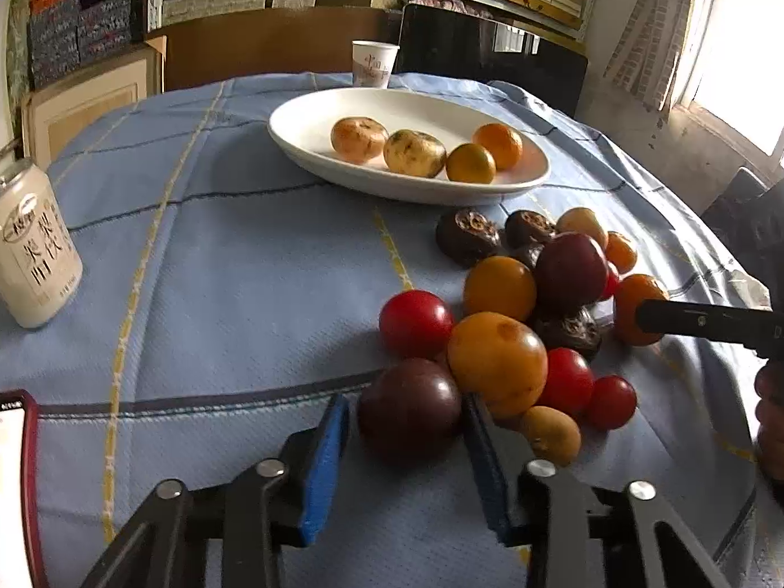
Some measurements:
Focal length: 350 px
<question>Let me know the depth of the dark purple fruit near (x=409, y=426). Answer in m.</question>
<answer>It's roughly 0.106 m from the lens.</answer>
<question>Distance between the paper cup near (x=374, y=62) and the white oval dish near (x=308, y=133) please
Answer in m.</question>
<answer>roughly 0.241 m</answer>
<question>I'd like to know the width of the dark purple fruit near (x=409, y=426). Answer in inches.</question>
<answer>Something like 1.4 in.</answer>
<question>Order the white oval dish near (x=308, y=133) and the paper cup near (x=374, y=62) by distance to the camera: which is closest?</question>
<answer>That's the white oval dish.</answer>
